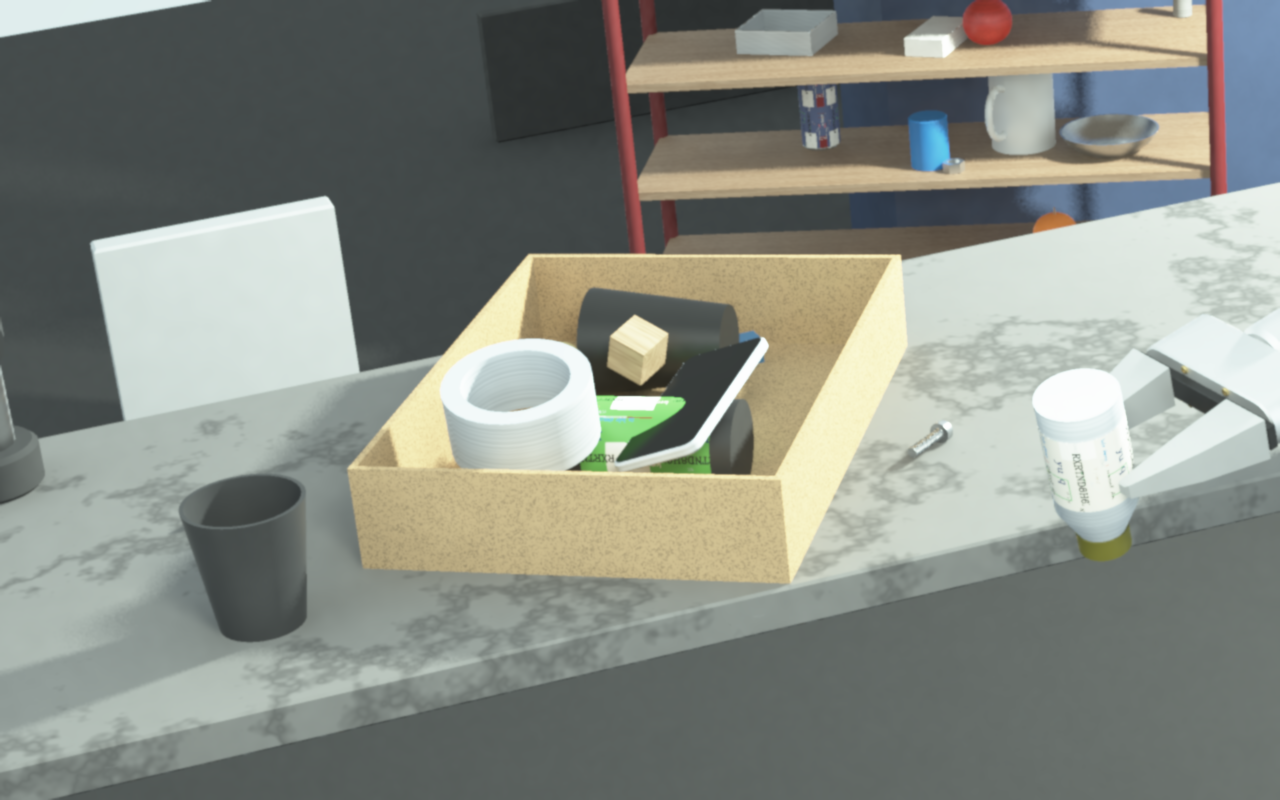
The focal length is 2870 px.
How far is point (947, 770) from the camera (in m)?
3.038
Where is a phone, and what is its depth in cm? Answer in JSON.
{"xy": [701, 407], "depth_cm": 196.9}
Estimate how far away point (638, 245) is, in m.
3.908
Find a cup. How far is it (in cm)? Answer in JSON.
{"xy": [251, 553], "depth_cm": 183.9}
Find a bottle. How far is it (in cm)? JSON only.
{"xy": [1087, 458], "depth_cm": 155.3}
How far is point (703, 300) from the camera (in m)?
2.248
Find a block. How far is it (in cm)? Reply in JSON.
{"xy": [637, 350], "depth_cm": 208.4}
